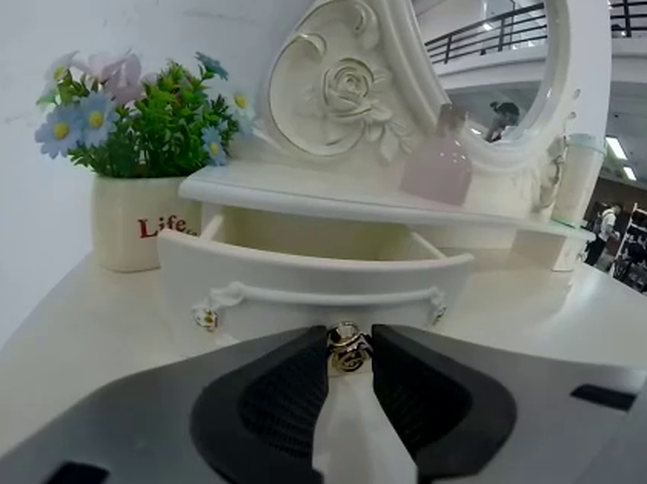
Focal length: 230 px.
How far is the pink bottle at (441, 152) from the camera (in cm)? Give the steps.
Actual size ≈ 5.7 cm
Endpoints: (418, 146), (469, 159)
Apparent size = √((469 − 418)² + (159 − 146)²) = 53 px
Depth = focal length × actual size ÷ apparent size = 230 × 5.7 ÷ 53 = 24.7 cm
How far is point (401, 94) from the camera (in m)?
0.262
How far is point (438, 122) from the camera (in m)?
0.235
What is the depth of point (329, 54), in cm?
22.1
